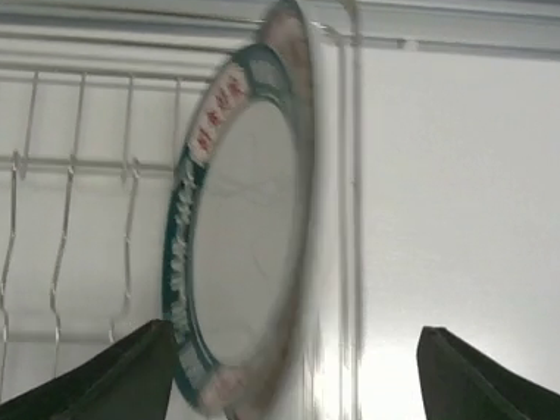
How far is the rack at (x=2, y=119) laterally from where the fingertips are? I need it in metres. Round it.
0.20 to the left

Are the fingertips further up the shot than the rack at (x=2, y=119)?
no

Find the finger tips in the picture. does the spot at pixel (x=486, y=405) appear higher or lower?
lower

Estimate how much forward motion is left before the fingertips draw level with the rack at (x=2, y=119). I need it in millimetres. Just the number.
241

